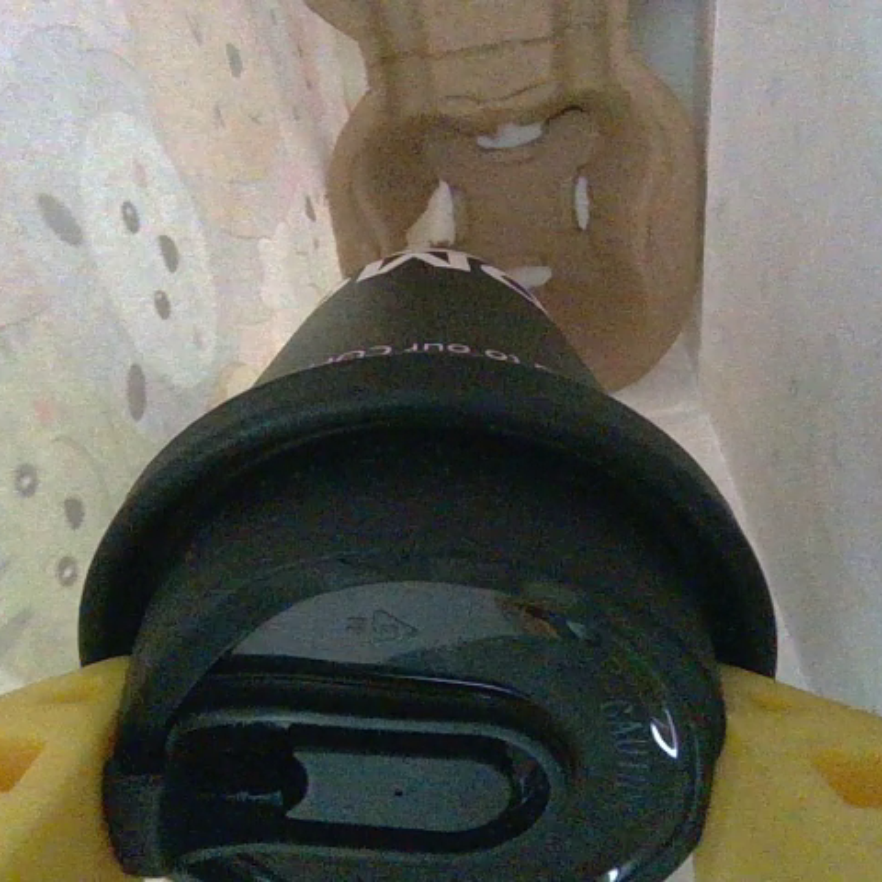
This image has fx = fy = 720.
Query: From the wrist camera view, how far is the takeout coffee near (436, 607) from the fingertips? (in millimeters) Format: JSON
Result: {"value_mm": 31}
